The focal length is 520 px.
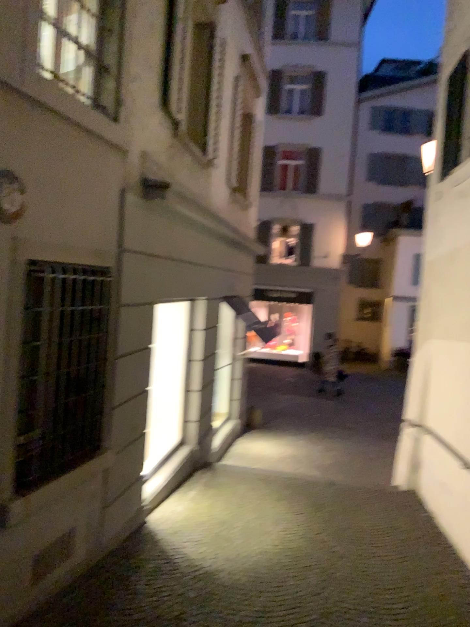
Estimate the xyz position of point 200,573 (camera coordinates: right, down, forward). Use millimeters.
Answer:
(-263, 2098, 4109)

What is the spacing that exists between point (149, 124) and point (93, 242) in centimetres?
140

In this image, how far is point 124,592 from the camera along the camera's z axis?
3.69m

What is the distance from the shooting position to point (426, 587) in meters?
4.16

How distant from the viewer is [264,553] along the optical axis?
14.9 ft

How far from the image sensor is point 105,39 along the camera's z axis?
3879 millimetres

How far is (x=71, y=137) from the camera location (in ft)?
11.1

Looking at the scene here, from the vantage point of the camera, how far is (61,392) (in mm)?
3715

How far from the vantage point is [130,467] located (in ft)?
15.6

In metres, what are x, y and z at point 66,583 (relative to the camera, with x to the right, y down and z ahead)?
(-1.20, 1.97, 3.73)

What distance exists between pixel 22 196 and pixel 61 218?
436 mm

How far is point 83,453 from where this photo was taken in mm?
3830

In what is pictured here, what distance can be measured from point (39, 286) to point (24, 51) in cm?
130

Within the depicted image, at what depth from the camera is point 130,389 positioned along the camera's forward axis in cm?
466

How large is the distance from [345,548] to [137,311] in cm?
287

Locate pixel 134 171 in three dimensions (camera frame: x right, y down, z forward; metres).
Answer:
(-0.82, -1.12, 4.32)
